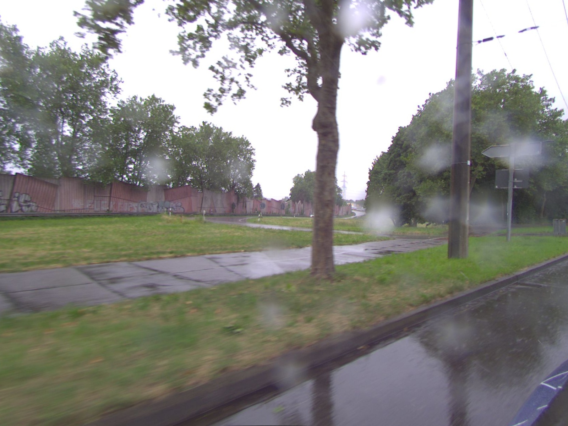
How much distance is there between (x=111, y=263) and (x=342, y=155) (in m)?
6.24

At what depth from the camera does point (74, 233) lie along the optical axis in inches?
643

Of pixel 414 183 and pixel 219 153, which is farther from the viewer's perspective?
pixel 219 153

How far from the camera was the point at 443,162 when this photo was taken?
35.1 m

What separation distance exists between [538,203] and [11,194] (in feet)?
231

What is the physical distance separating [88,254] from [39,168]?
114ft

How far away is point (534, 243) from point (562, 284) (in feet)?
28.5

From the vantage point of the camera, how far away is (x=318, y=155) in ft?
21.3

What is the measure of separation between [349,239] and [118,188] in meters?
37.4

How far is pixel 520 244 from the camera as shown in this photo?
14.7 m

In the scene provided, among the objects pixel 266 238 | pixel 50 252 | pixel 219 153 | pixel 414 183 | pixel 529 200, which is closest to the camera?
pixel 50 252

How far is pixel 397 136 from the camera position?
50.4 m

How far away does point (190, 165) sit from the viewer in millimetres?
60473

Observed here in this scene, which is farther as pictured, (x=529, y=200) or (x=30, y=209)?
(x=529, y=200)

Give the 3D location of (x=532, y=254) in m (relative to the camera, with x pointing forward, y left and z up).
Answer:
(10.81, -7.37, -1.19)

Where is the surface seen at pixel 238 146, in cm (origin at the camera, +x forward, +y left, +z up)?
(7507, 989, 1365)

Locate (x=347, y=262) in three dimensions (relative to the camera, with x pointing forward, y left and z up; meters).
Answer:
(9.25, -1.63, -1.24)

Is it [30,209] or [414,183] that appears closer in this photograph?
[30,209]

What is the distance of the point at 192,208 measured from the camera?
200 feet

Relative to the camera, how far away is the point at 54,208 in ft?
121

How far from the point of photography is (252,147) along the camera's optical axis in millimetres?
77563

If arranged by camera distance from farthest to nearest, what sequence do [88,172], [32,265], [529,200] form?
1. [529,200]
2. [88,172]
3. [32,265]

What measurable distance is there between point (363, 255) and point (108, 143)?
138ft
